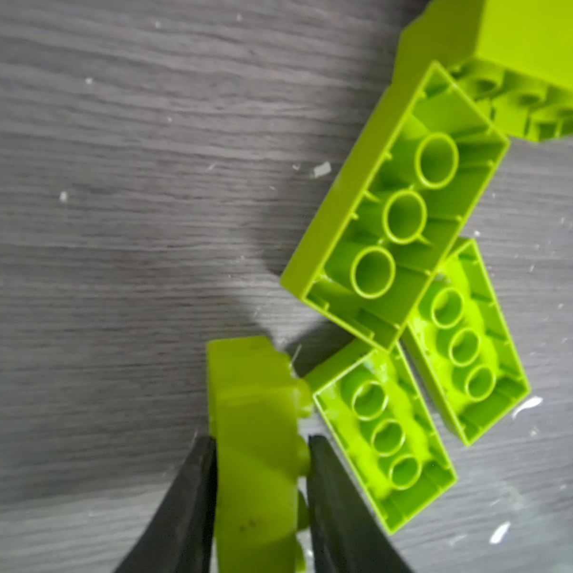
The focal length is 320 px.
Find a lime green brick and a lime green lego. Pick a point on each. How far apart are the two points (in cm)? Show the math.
Lime green brick: at (363, 385), depth: about 10.0 cm
Lime green lego: at (427, 153), depth: about 8.7 cm
Difference across the image: about 6.4 cm
Depth difference = 10.0 - 8.7 = 1.3 cm
Total distance = sqrt(difference across the image^2 + depth difference^2) = sqrt(6.4^2 + 1.3^2) = 6.5 cm
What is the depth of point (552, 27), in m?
0.074
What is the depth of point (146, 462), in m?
0.101
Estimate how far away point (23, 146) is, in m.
0.079
